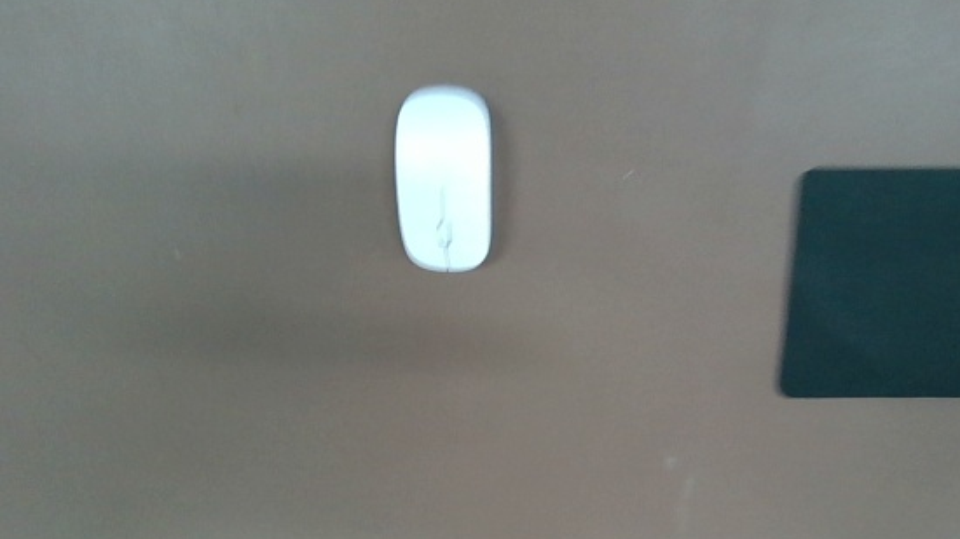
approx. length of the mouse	0.12 metres
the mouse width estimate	0.06 metres
